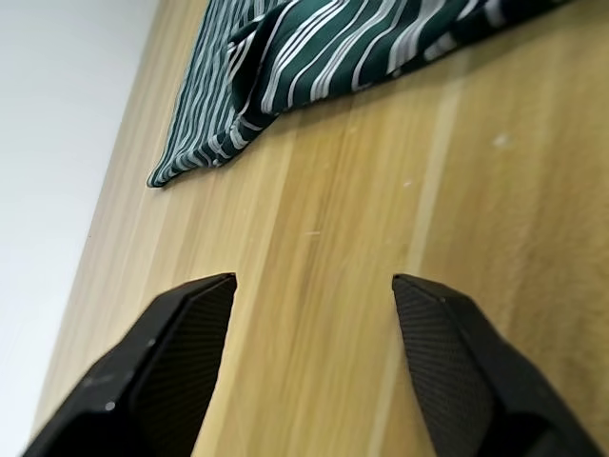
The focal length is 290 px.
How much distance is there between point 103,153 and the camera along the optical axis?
65.1 centimetres

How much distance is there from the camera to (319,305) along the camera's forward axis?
0.457 ft

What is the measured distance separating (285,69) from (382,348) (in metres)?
0.164

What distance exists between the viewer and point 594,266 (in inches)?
2.96

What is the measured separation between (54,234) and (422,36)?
29.62 inches

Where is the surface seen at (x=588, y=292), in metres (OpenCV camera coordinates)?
(0.074, 0.012, 0.075)

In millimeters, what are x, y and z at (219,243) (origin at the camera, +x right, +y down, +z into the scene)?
(-70, -4, 227)

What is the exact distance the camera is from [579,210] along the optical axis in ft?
0.261

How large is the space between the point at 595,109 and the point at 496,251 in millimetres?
48

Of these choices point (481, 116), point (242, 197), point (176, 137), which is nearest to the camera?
point (481, 116)

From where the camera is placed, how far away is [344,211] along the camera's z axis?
0.461ft

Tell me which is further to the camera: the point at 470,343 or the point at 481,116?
the point at 481,116

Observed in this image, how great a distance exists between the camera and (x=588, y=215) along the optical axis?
0.078 metres

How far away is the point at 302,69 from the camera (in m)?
0.166

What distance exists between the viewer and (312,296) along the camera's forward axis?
0.471 feet

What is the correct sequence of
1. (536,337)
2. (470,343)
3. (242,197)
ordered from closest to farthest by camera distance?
(470,343)
(536,337)
(242,197)

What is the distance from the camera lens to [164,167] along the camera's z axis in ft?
1.169

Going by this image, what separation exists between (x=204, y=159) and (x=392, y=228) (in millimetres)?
219

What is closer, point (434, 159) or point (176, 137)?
point (434, 159)

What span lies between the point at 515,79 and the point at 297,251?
0.376ft

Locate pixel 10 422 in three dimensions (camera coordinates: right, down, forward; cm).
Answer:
(-59.7, 35.1, 55.8)

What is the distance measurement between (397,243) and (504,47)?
78mm
